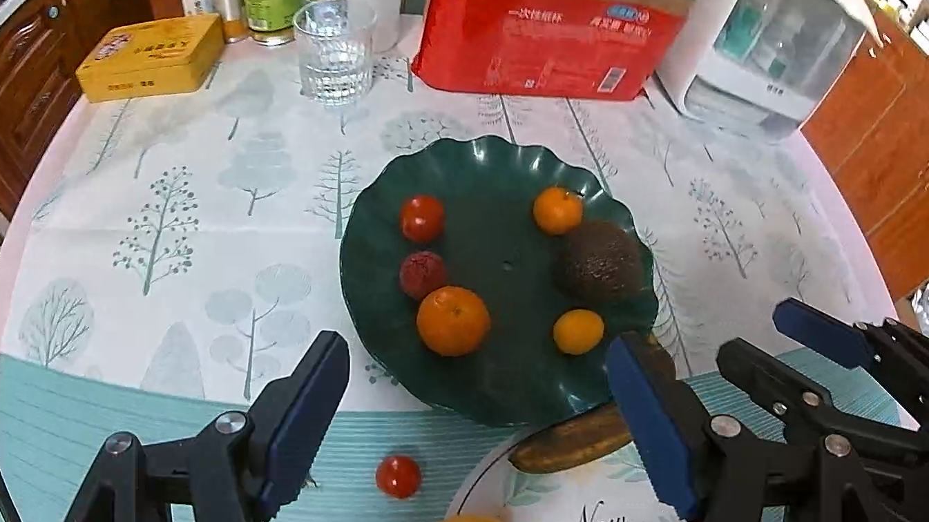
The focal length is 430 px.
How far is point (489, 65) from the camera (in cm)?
40.9
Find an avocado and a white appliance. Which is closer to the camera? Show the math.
Avocado: pixel (597, 267), depth ~ 28.4 cm
White appliance: pixel (761, 46), depth ~ 41.4 cm
Comparison: 28.4 < 41.4
Closer: avocado
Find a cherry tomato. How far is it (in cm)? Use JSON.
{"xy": [397, 473], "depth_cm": 21.3}
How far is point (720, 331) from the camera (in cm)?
33.3
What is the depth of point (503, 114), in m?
0.438
